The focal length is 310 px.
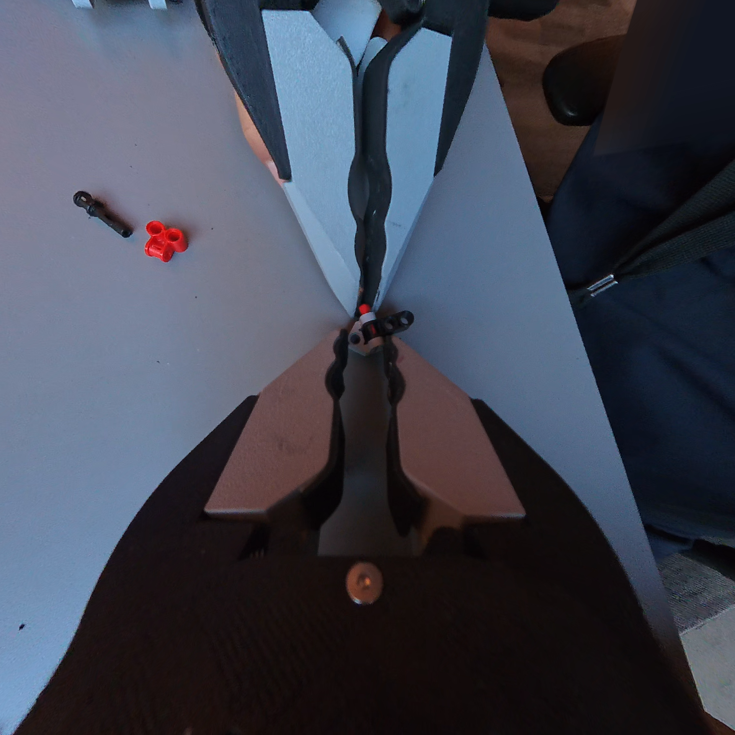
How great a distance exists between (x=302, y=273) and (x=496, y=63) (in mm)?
1744

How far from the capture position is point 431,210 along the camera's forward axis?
0.182 meters

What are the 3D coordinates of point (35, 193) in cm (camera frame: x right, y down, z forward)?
(-14.8, -7.8, 13.7)

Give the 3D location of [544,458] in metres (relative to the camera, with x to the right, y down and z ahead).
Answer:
(0.094, 0.048, 0.163)

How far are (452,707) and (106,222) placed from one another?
0.631 ft

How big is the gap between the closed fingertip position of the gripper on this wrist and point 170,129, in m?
0.147

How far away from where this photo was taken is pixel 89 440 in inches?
4.82

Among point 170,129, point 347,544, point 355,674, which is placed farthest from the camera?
point 170,129

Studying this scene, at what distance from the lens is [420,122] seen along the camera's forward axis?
113 mm

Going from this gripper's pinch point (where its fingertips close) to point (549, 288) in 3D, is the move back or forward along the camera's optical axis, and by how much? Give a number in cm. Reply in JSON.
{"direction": "forward", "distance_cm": 3.6}

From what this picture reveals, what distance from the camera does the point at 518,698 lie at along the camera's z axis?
0.039 meters

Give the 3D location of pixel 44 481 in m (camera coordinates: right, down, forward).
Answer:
(-0.122, 0.043, 0.116)

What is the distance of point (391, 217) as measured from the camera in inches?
4.94

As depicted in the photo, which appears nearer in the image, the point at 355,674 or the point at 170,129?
the point at 355,674

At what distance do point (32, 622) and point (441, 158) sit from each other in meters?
0.226

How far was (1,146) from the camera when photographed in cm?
13.8

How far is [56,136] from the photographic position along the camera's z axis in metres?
0.145

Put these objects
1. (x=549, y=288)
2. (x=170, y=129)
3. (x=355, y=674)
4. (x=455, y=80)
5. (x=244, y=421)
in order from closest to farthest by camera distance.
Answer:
1. (x=355, y=674)
2. (x=244, y=421)
3. (x=455, y=80)
4. (x=170, y=129)
5. (x=549, y=288)

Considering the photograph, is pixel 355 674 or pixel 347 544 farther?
pixel 347 544

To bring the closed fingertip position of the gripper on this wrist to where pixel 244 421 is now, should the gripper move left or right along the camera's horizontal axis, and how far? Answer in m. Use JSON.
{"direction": "left", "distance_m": 0.034}

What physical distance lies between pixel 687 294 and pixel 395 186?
181mm

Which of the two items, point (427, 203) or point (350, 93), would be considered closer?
point (350, 93)

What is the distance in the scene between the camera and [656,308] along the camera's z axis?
184 mm

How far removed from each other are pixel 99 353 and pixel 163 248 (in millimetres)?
52

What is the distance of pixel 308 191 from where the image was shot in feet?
0.362

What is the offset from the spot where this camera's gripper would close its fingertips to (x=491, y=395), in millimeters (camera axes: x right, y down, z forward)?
(67, 30, 13)

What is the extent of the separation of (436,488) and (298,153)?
0.112 m
